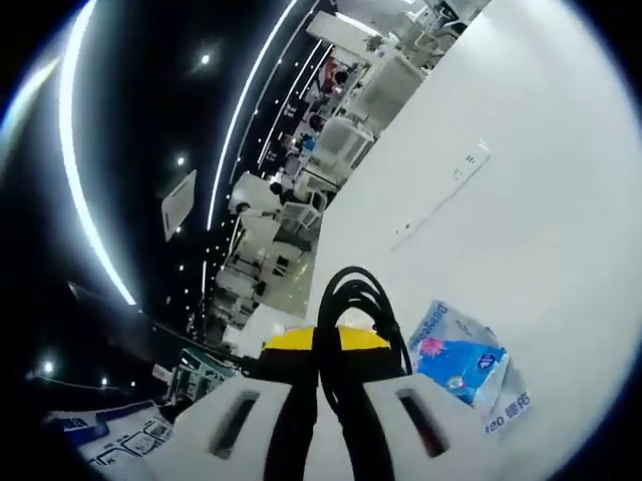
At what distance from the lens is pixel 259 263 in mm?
5585

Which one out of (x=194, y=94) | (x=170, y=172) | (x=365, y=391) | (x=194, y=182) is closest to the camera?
(x=365, y=391)

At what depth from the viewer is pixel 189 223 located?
3.849 metres

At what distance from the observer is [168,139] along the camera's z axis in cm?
223.1

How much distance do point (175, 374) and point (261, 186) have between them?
16.608 feet

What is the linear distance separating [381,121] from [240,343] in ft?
9.031

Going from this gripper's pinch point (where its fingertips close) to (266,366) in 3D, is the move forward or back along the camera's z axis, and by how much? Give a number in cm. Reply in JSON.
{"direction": "back", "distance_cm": 5.6}

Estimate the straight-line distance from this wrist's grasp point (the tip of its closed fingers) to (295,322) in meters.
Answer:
2.086

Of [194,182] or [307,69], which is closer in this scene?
[194,182]

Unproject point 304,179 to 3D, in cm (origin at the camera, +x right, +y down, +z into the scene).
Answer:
(-37.2, -102.7, 373.0)

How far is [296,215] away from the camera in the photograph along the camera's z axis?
10.445 ft

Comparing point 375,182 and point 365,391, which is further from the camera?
point 375,182

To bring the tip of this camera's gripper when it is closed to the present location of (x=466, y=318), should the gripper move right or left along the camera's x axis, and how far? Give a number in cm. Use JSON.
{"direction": "right", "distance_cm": 16.7}

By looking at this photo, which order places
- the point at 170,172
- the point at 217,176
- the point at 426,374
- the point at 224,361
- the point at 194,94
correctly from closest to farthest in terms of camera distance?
1. the point at 426,374
2. the point at 224,361
3. the point at 194,94
4. the point at 170,172
5. the point at 217,176

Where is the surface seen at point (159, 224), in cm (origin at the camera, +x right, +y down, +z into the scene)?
(-266.4, -18.8, 266.4)

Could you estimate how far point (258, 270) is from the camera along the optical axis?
18.629 ft

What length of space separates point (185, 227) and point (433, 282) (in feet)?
15.294

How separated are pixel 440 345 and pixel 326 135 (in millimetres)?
2483

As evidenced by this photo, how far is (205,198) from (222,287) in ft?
8.815

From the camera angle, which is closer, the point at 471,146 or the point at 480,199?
the point at 480,199

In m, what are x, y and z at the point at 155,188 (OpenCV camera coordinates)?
(-2.544, -0.720, 2.386)

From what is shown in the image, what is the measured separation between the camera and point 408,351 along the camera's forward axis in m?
0.273

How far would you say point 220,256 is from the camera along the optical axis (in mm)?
5476

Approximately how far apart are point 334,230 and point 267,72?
16.210ft

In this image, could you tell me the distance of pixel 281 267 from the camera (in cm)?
527.6

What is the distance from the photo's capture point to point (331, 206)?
1084 millimetres

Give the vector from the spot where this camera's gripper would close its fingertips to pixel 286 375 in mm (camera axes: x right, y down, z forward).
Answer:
(-26, -3, -61)
